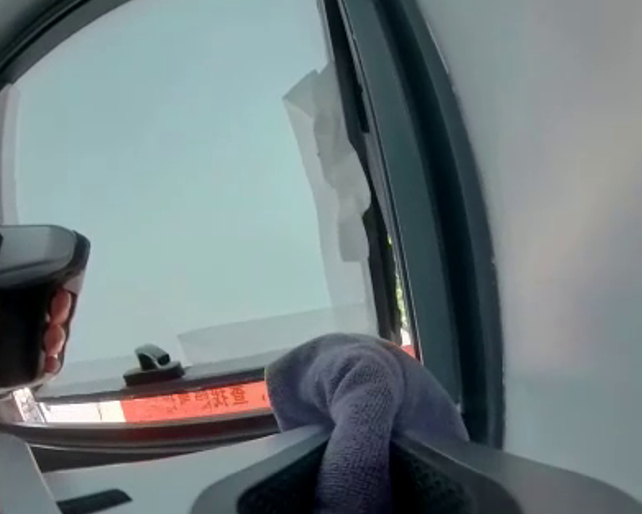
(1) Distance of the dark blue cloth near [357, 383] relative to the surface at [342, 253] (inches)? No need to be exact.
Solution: 9 in
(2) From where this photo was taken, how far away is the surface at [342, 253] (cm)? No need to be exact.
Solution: 32 cm
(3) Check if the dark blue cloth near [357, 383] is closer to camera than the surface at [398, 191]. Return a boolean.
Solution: true
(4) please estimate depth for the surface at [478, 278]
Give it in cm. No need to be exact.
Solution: 17 cm
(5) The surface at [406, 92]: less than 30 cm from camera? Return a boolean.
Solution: true
